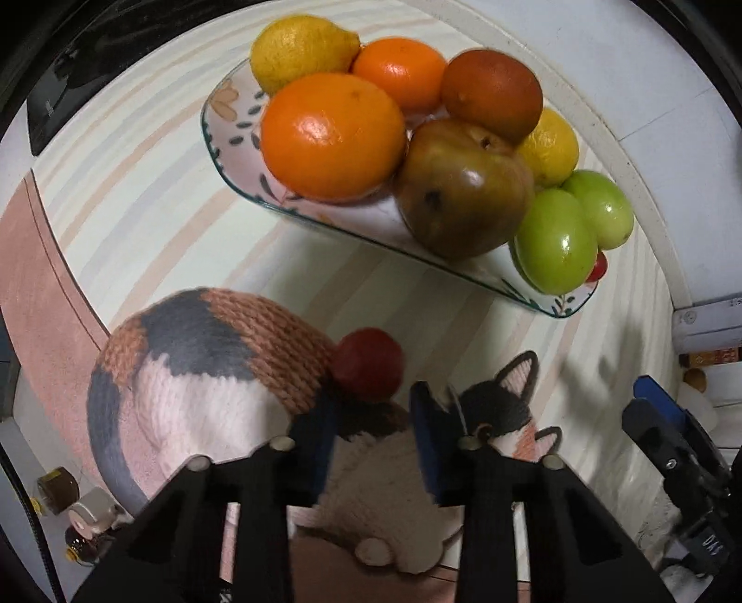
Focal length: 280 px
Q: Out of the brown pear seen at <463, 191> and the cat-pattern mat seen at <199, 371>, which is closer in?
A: The brown pear is closer.
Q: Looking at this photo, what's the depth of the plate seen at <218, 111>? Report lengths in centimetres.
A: Somewhere near 10.3 cm.
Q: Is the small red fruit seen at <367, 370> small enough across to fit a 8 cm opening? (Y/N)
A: Y
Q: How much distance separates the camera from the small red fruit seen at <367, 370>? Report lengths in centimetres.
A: 11.2 cm, roughly.
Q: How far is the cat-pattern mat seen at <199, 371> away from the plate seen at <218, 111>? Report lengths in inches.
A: approx 5.2 in
